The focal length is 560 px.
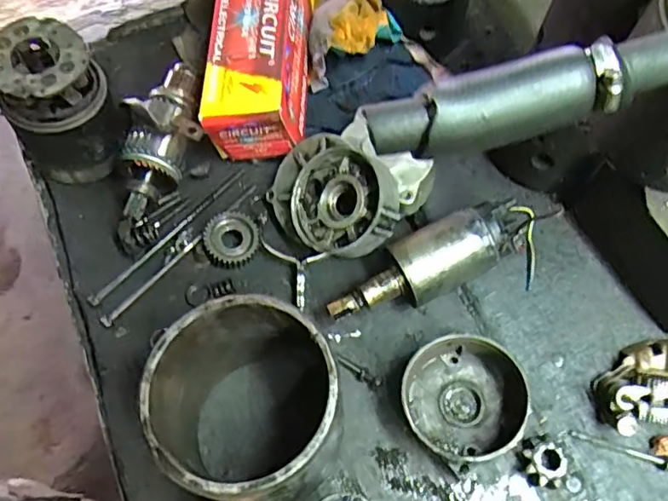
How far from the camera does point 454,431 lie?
387mm

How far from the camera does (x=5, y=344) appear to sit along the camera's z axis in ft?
4.105

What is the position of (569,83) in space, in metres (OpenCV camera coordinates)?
(0.090, -0.064, 0.213)

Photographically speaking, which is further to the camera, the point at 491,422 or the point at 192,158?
the point at 192,158

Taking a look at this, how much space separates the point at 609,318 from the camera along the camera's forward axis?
1.392ft

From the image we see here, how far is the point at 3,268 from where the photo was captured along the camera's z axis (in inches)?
52.73

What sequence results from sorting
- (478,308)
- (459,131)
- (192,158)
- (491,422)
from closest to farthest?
(459,131), (491,422), (478,308), (192,158)

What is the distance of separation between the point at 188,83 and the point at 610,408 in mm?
422

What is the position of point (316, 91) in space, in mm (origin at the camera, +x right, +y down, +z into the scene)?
(-16, -143, 501)

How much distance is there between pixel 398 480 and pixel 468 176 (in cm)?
24.9

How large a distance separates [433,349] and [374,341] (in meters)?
0.048

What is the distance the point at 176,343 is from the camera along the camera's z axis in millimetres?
324

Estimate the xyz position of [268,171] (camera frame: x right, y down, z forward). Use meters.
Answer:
(-0.057, -0.069, 0.489)

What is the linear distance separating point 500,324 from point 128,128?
339 mm

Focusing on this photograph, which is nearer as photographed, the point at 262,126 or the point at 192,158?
the point at 262,126

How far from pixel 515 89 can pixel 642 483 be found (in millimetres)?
302

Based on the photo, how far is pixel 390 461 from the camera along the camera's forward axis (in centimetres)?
38.9

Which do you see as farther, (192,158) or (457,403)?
(192,158)

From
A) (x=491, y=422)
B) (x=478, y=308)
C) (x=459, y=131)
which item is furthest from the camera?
(x=478, y=308)

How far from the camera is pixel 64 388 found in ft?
3.906

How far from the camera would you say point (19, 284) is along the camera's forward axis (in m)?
1.324

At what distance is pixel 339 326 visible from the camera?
0.436m

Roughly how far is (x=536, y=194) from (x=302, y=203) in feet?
0.650
